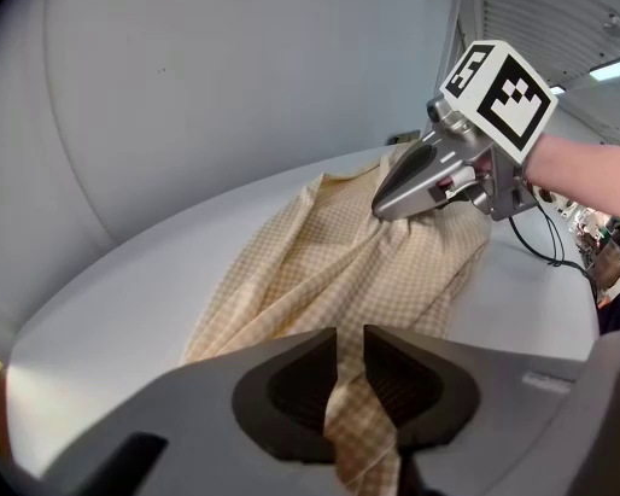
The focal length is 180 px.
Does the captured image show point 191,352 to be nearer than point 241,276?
Yes

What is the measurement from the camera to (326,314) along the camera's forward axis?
136mm

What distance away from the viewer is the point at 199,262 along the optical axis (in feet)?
0.631

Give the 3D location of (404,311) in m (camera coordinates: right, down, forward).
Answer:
(0.074, 0.053, 0.129)

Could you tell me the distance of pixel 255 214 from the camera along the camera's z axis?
0.811 feet

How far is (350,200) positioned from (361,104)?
1.635ft

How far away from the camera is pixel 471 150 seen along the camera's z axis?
0.096 m

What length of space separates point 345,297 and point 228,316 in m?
0.090

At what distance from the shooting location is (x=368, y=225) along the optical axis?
190 millimetres

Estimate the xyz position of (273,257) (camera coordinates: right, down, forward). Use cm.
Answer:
(-3.3, 0.9, 16.6)

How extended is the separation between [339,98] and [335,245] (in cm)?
49.1

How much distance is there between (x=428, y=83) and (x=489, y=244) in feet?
4.532

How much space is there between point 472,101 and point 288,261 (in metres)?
0.196

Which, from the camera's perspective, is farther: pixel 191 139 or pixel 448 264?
pixel 191 139

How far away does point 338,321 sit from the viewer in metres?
0.136

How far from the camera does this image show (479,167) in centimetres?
9.9

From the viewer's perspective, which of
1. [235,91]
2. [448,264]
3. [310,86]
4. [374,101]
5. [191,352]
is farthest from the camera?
[374,101]

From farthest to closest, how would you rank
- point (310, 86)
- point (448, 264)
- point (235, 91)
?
point (310, 86) > point (235, 91) > point (448, 264)

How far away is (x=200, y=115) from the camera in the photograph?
247 mm

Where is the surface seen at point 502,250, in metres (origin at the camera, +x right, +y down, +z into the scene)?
(0.277, 0.006, 0.178)

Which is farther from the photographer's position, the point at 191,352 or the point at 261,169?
the point at 261,169

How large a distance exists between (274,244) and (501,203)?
0.767ft

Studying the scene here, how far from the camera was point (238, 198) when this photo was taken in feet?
0.917
